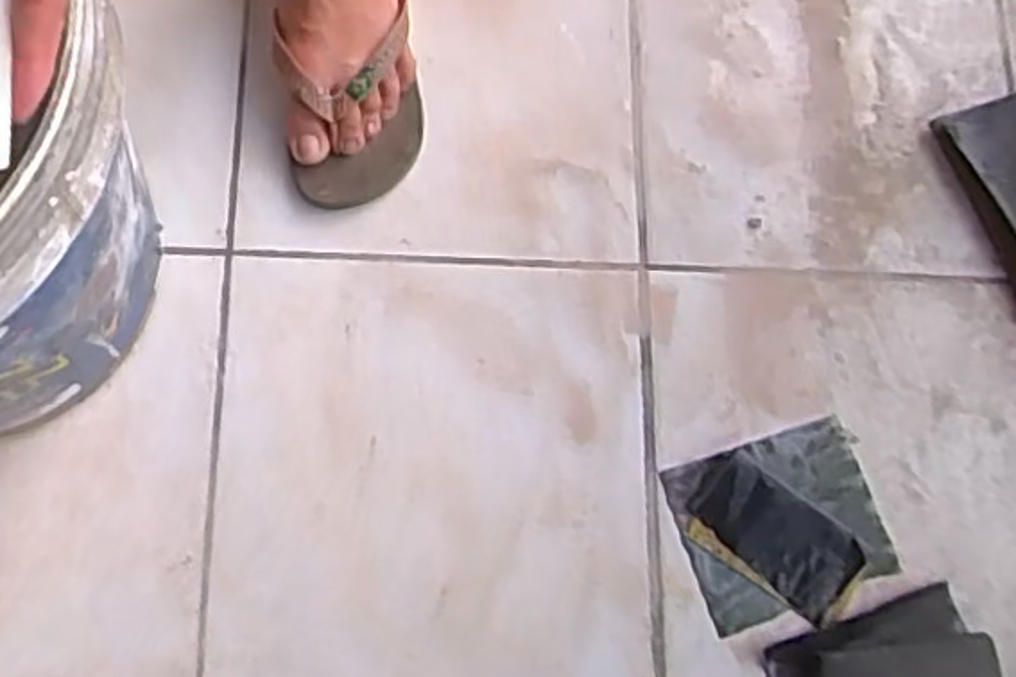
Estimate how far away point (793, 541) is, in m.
0.690
